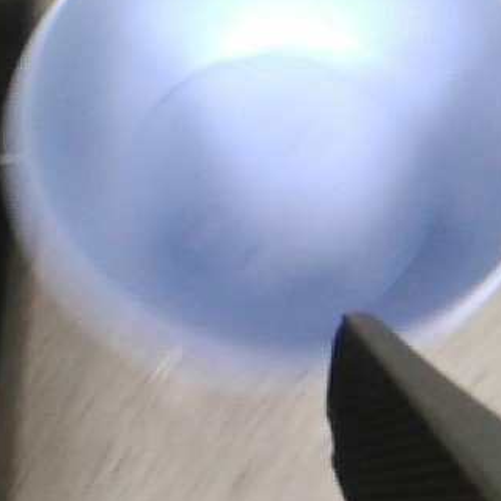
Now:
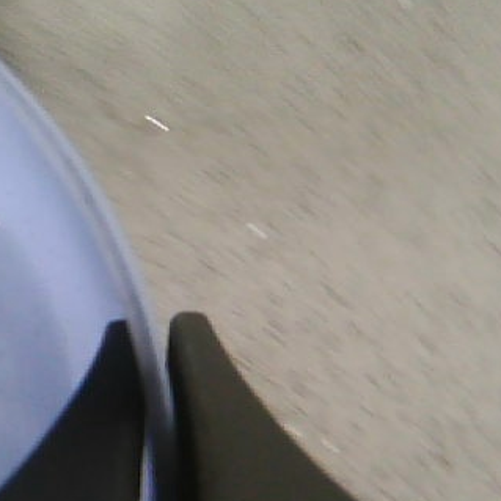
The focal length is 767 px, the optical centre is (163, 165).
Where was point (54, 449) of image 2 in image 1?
on the gripper
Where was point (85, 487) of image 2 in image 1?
on the gripper
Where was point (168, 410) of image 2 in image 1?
on the gripper
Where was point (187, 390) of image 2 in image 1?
on the gripper
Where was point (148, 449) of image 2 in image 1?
on the gripper
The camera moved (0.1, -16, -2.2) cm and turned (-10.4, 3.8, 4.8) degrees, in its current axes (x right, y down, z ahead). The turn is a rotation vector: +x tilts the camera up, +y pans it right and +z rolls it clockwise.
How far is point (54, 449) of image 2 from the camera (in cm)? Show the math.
In image 1: it moves with the camera, so can't triangulate
Depth ≈ 7.8 cm
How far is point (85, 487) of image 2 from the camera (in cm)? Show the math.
In image 1: it moves with the camera, so can't triangulate
Depth ≈ 7.2 cm
